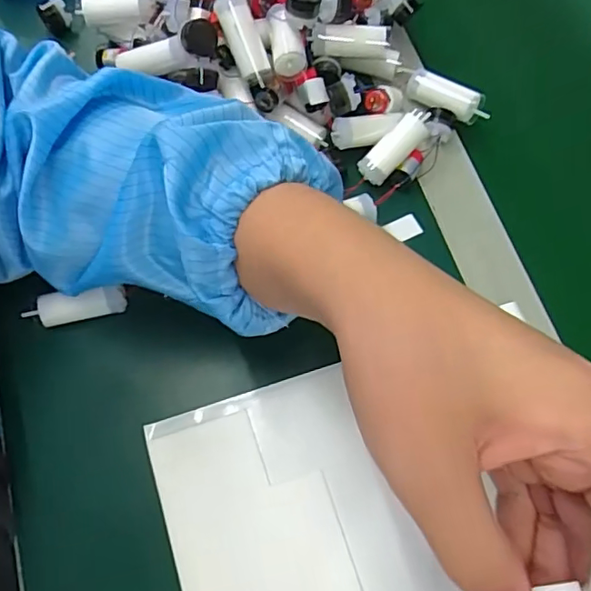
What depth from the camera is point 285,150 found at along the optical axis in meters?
0.235

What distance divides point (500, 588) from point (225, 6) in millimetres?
328

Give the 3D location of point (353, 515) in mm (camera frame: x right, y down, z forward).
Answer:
(32, 122, 302)

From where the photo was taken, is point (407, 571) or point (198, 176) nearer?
point (198, 176)

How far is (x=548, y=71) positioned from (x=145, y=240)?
0.608 m

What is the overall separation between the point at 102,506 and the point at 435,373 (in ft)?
0.854

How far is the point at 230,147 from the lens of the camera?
0.218 meters

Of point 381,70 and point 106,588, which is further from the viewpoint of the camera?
point 381,70

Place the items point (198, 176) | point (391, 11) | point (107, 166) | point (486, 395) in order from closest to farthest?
point (486, 395) → point (198, 176) → point (107, 166) → point (391, 11)

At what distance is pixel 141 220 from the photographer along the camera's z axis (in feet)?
0.786

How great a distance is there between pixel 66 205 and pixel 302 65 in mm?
175

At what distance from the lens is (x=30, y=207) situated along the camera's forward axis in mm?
264

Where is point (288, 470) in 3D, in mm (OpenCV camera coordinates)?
(-4, 99, 309)

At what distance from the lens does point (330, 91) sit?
1.175 feet

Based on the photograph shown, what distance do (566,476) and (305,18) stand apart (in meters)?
0.294

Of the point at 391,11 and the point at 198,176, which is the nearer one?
the point at 198,176

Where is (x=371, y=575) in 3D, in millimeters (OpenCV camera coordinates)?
(41, 150, 293)

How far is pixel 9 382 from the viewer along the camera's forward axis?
0.331 m

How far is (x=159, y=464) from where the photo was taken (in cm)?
31.2

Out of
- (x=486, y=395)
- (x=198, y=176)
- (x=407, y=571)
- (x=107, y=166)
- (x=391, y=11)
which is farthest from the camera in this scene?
(x=391, y=11)

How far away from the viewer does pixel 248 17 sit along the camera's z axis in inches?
13.89

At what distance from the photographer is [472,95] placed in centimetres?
37.3

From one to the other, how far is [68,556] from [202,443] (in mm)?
116
